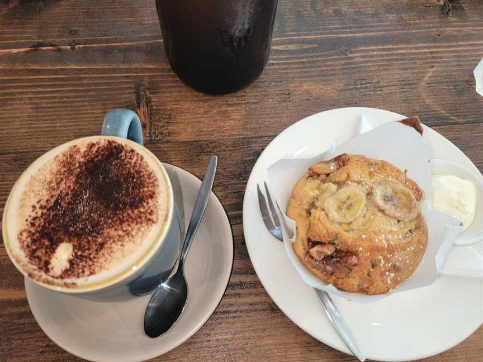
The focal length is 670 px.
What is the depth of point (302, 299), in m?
0.443
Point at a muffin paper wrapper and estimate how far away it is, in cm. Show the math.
Position in the image: (397, 155)
Edge pixels: (281, 160), (455, 237)
Span in the image = √((455 − 281)² + (237 − 160)²) = 190 px
Physical span ≈ 13.2 cm
Distance = focal length × physical span ÷ span in the image = 670 × 13.2 ÷ 190 = 46.5 cm
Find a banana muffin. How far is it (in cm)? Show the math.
Position in the image: (358, 224)
Edge pixels: (310, 167), (406, 279)
Span in the image = √((406 − 310)² + (279 − 167)²) = 148 px
Physical span ≈ 9.7 cm
Distance = focal length × physical span ÷ span in the image = 670 × 9.7 ÷ 148 = 43.9 cm
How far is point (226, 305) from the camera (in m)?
0.468
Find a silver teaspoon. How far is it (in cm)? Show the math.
Position in the image: (176, 283)
Edge pixels: (154, 337), (216, 157)
Span in the image = √((216 − 154)² + (337 − 157)²) = 190 px
Physical span ≈ 12.3 cm
Distance = focal length × physical span ÷ span in the image = 670 × 12.3 ÷ 190 = 43.4 cm
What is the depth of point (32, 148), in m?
0.515
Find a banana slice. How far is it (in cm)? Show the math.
Position in the image: (346, 204)
Edge pixels: (327, 213), (365, 195)
Span in the image = √((365 − 327)² + (213 − 195)²) = 42 px
Physical span ≈ 2.8 cm
Distance = focal length × physical span ÷ span in the image = 670 × 2.8 ÷ 42 = 44.7 cm
